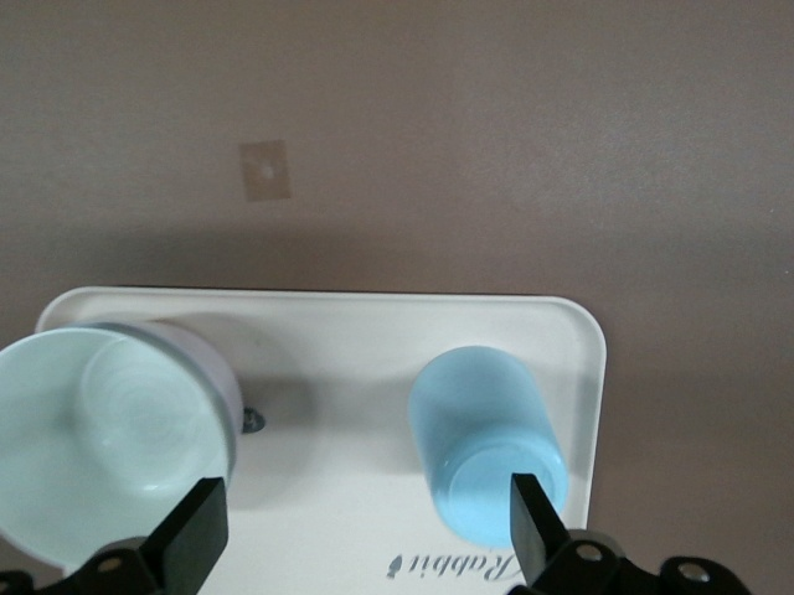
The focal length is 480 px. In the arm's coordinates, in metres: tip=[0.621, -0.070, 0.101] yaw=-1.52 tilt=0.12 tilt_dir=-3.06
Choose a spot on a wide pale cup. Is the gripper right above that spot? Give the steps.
Wide pale cup: at (101, 446)
Going straight down, the gripper lands at: (381, 374)
Error right in the picture ≈ -0.152 m
Error up in the picture ≈ -0.031 m
Picture right, in the arm's axes = (cos(yaw), sin(yaw)) = (cos(-1.52), sin(-1.52)) = (0.051, -0.999)
Picture up, in the arm's axes = (-sin(yaw), cos(yaw)) = (0.999, 0.051)
Move = error right * picture right + error up * picture up = -0.152 * (0.051, -0.999) + (-0.031) * (0.999, 0.051) = (-0.039, 0.150) m
New position = tip + move = (0.621, -0.070) + (-0.039, 0.150) = (0.582, 0.080) m
Length of the move = sqrt((-0.039)^2 + 0.150^2) = 0.155 m
Lined up (within 0.02 m)? 0.155 >= 0.02, so no
